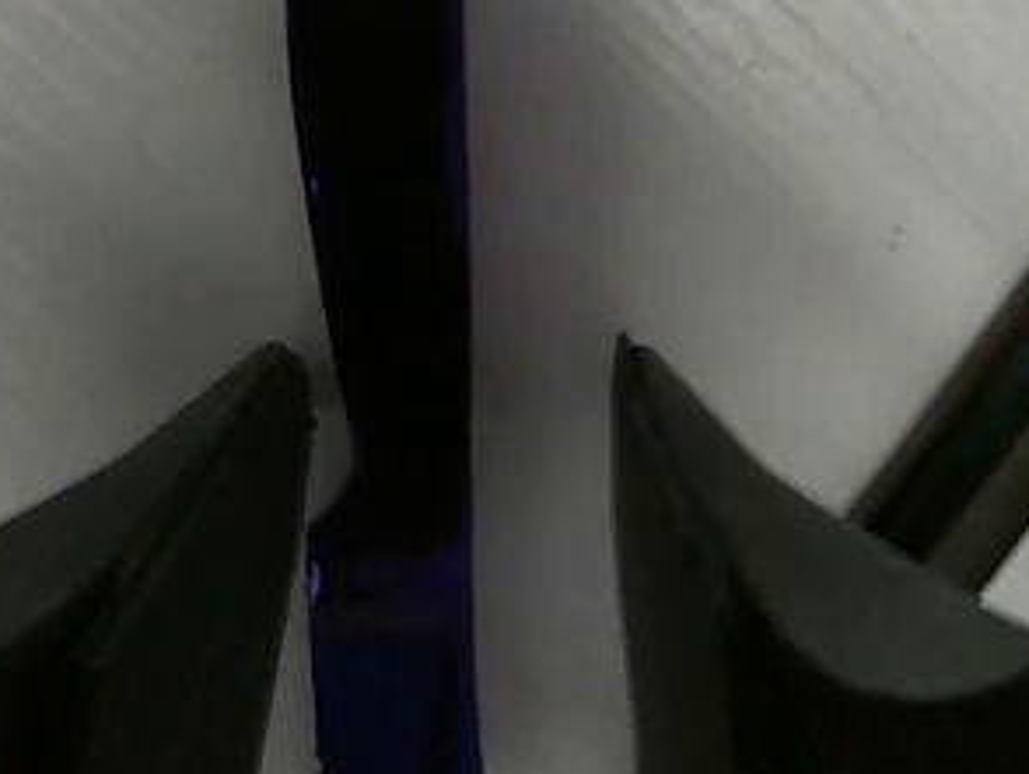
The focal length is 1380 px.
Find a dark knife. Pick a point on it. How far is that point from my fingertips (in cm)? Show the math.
Where the fingertips would meet: at (457, 370), depth ≈ 14.9 cm
Dark knife: at (379, 92), depth ≈ 13.6 cm
Ahead = object depth − fingertip depth = 13.6 − 14.9 = -1.3 cm
Right of the fingertips ≈ -0.7 cm
Down from the fingertips ≈ -2.9 cm
Distance = √(ahead² + right² + down²) = √((-1.3)² + (-0.7)² + (-2.9)²) = 3.3 cm
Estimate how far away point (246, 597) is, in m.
0.110
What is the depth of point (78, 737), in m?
0.069
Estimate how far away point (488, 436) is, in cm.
15.3
